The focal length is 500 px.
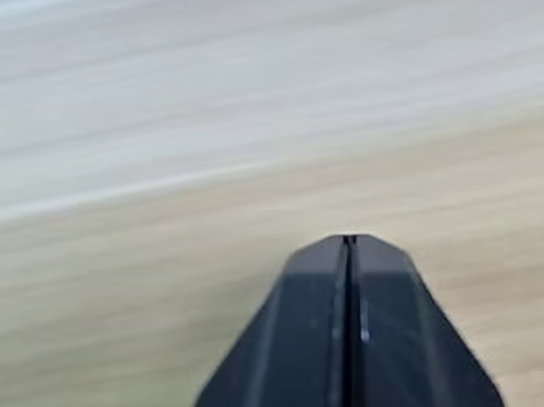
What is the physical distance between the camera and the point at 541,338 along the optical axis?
9.8 centimetres

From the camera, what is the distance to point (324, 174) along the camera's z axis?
0.130 metres

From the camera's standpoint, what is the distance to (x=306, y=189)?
12.8cm

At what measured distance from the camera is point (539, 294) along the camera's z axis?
0.339 feet

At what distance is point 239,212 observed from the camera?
0.127 m

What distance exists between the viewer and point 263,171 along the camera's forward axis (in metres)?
0.134

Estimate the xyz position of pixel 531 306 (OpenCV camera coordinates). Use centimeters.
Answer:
(5.5, 2.2, 10.2)

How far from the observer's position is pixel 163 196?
0.438ft

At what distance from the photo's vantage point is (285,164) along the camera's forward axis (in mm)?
134

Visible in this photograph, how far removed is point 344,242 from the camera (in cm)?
8.5
